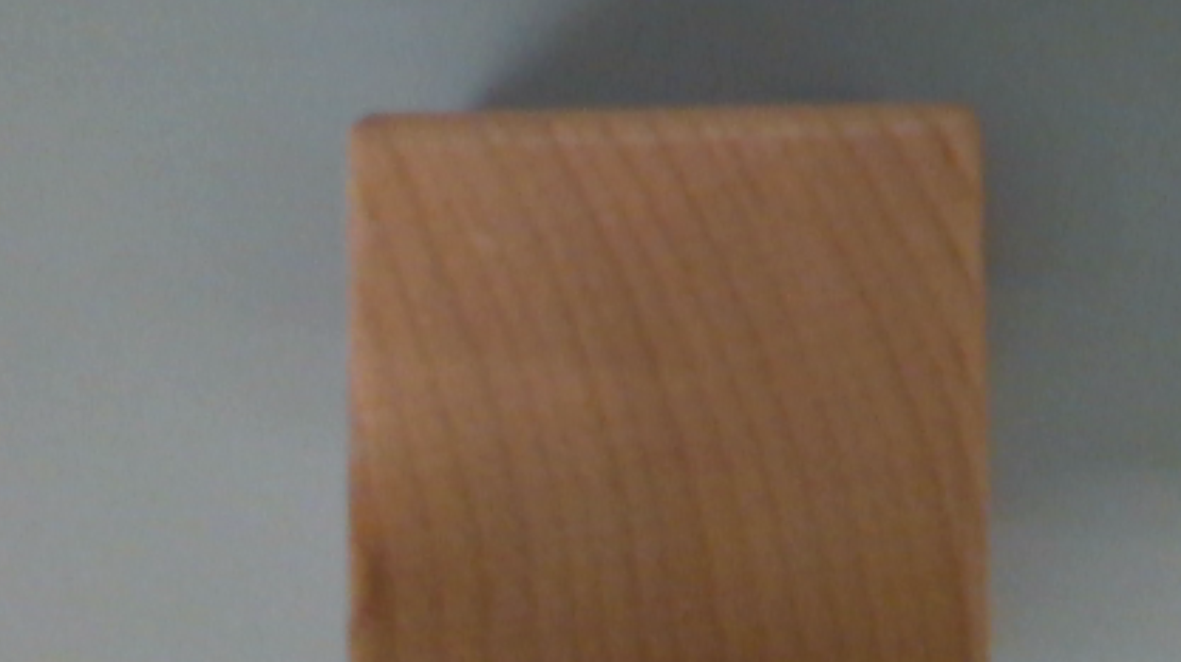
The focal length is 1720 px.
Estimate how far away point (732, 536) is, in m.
0.12
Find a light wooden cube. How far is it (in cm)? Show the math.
Pixel: (666, 425)
Opposite edges: (349, 431), (987, 419)
Apparent span = sqrt((987 - 349)^2 + (431 - 419)^2) = 638 px
True span: about 4.3 cm
Depth = focal length * true span / apparent span = 1720 * 4.3 / 638 = 11.6 cm
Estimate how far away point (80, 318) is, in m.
0.16
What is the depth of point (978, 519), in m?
0.12
